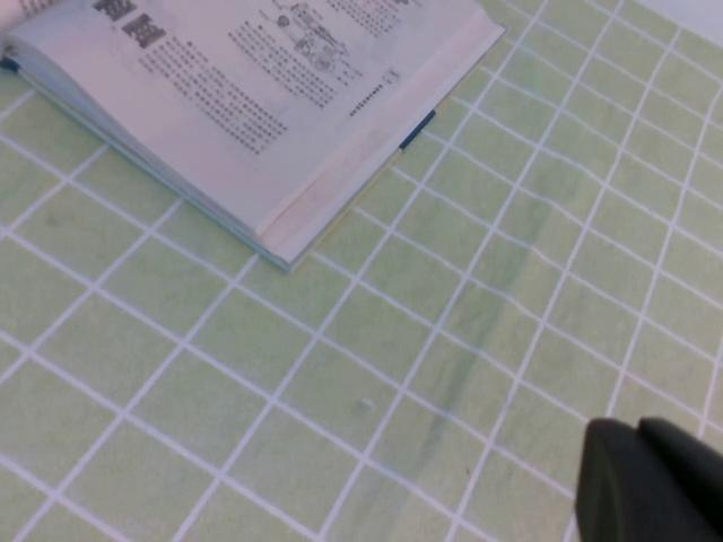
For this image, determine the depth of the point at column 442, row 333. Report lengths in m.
0.346 m
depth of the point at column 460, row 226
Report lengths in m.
0.385 m
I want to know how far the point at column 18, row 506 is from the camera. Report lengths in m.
0.261 m
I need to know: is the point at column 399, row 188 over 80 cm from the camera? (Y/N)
N
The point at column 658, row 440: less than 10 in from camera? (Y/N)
Y
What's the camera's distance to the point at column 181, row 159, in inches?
13.4 in
